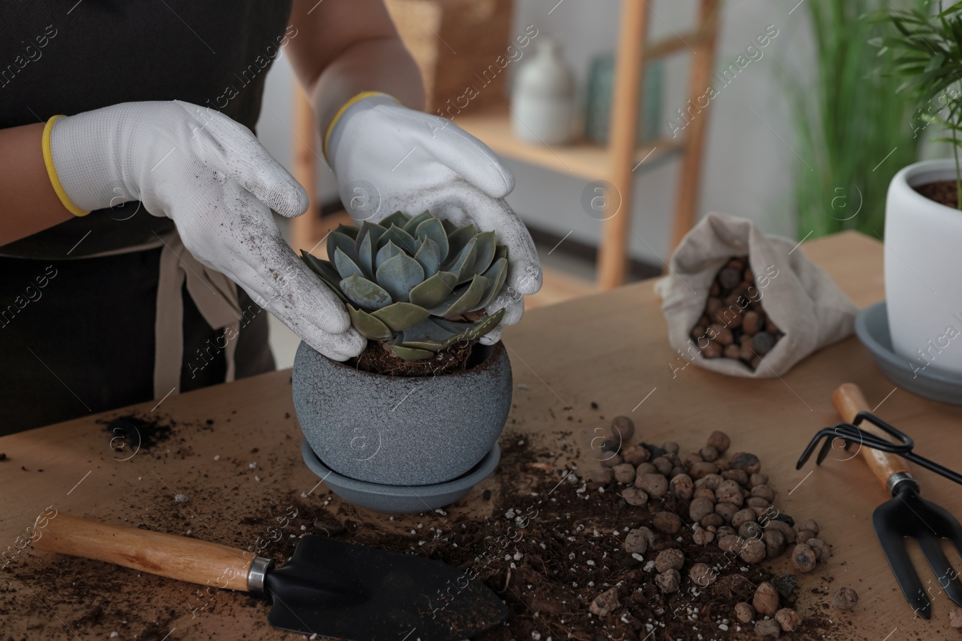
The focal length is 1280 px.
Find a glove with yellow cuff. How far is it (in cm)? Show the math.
Location: (202, 202)
Opposite edges: (52, 118), (364, 340)
Size in pixels = sqrt((364 - 52)^2 + (340 - 118)^2) = 383 px
True size ≈ 22.0 cm
Depth = focal length * true size / size in pixels = 1280 * 22.0 / 383 = 73.5 cm
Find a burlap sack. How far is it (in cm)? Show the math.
Location: (774, 290)
Opposite edges: (671, 265), (851, 327)
Size in pixels = sqrt((851 - 671)^2 + (327 - 265)^2) = 190 px
True size ≈ 13.9 cm
Depth = focal length * true size / size in pixels = 1280 * 13.9 / 190 = 93.6 cm
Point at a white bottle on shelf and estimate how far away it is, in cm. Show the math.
Location: (543, 97)
Opposite edges: (542, 143), (546, 35)
Size in pixels = sqrt((546 - 542)^2 + (143 - 35)^2) = 108 px
True size ≈ 15.2 cm
Depth = focal length * true size / size in pixels = 1280 * 15.2 / 108 = 180.1 cm
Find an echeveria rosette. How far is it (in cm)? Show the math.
Location: (415, 280)
Opposite edges: (305, 261), (499, 290)
Size in pixels = sqrt((499 - 305)^2 + (290 - 261)^2) = 196 px
True size ≈ 11.1 cm
Depth = focal length * true size / size in pixels = 1280 * 11.1 / 196 = 72.5 cm
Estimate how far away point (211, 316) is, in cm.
93.3
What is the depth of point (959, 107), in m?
0.840
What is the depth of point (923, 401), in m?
0.879
